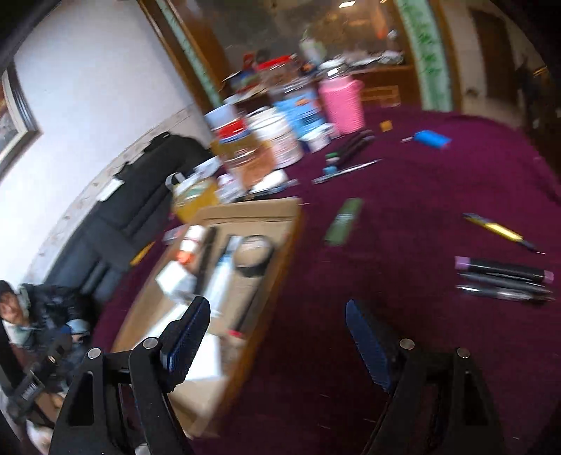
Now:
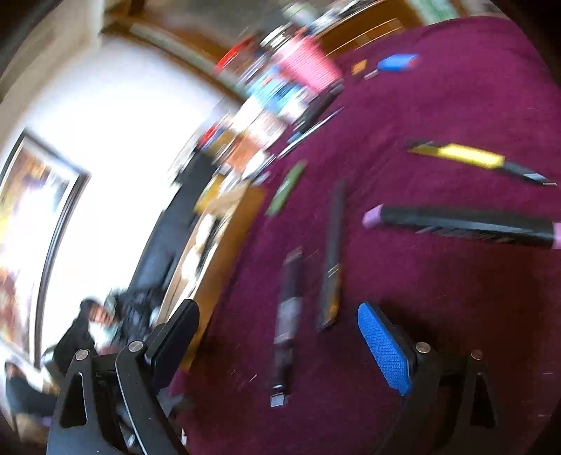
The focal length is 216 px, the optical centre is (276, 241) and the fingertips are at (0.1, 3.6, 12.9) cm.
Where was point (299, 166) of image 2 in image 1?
[356, 203]
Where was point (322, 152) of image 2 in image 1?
[374, 196]
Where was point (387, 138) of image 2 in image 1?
[441, 204]
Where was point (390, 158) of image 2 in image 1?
[449, 220]
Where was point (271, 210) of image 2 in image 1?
[333, 241]
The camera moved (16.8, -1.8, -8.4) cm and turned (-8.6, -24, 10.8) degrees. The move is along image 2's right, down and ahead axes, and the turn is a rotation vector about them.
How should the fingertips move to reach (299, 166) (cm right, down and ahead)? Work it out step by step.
Same point in image 1: (356, 203)
Lens distortion: small
With the camera's turn undone = (356, 203) rotated by (8.6, 24, -10.8) degrees = (478, 120)
Parallax in x = 478 - 299 = 179 px
Pixels from centre = 478 - 276 = 202 px
Depth = (focal length * move right - pixels from centre * move ahead) / parallax = (216 * 16.8 - 202 * (-8.4)) / 179 = (3628.8 - (-1696.8)) / 179 = 5325.6 / 179 = 29.8 cm
Right of the camera: about 3.2 cm
Down from the camera: about -10.8 cm
From the fingertips = (right, down, depth) - fingertips = (3.2, -10.8, 29.8) - (0.1, 3.6, 12.9) = (3.1, -14.4, 16.9) cm
Is that point where the fingertips would close? no
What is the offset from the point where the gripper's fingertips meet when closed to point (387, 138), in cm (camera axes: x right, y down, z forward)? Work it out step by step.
Same point in image 1: (441, 204)
Lens distortion: too large to triangulate
Estimated depth: about 19.2 cm
Right of the camera: about 12.0 cm
Down from the camera: about -11.1 cm
From the fingertips = (right, down, depth) - fingertips = (12.0, -11.1, 19.2) - (0.1, 3.6, 12.9) = (11.9, -14.7, 6.3) cm
Is that point where the fingertips would close? no
